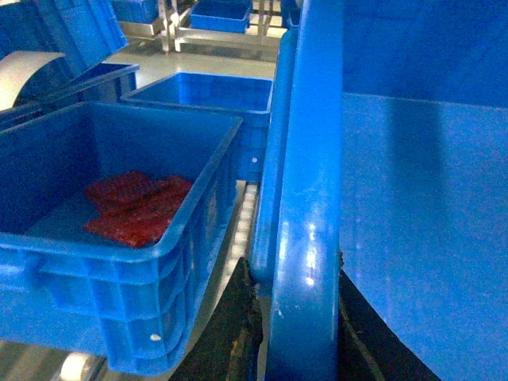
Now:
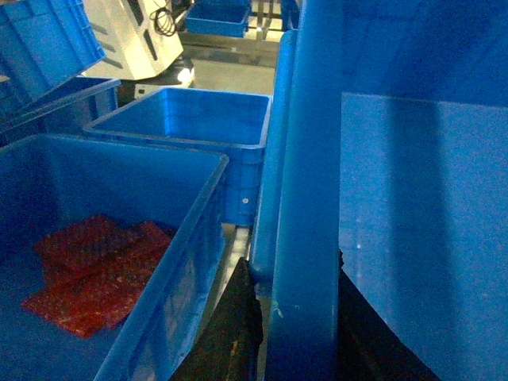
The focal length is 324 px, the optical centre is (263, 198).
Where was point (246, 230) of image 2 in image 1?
[255, 186]
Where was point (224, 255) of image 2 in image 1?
[237, 202]
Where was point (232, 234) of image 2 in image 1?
[243, 188]
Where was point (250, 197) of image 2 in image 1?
[258, 156]
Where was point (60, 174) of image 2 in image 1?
[101, 135]
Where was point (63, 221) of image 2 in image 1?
[102, 176]
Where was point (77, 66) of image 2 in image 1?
[106, 51]
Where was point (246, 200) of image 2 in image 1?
[255, 159]
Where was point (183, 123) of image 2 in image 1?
[196, 104]
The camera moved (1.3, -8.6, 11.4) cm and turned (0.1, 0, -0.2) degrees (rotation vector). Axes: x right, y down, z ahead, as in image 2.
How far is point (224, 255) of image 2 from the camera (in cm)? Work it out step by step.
Same point in image 1: (237, 202)
Lens distortion: small
With the camera's turn undone = (237, 202) rotated by (-0.1, 0, 0.2) degrees = (237, 202)
Shift in y = 202 − 255 = -53 px
Pixels from centre = 202 − 198 = 4 px
Depth = (focal length × move down − pixels from centre × move ahead) ÷ shift = (324 × (-8.6) − 4 × 11.4) ÷ (-53) = (-2786.4 − 45.6) ÷ (-53) = -2832 ÷ (-53) = 53.4 cm
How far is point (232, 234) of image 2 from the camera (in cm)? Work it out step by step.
Same point in image 1: (243, 188)
Lens distortion: small
With the camera's turn undone = (243, 188) rotated by (-0.1, 0, 0.2) degrees = (243, 188)
Shift in y = 188 − 234 = -46 px
Pixels from centre = 188 − 198 = -10 px
Depth = (focal length × move down − pixels from centre × move ahead) ÷ shift = (324 × (-8.6) − (-10) × 11.4) ÷ (-46) = (-2786.4 − (-114)) ÷ (-46) = -2672.4 ÷ (-46) = 58.1 cm
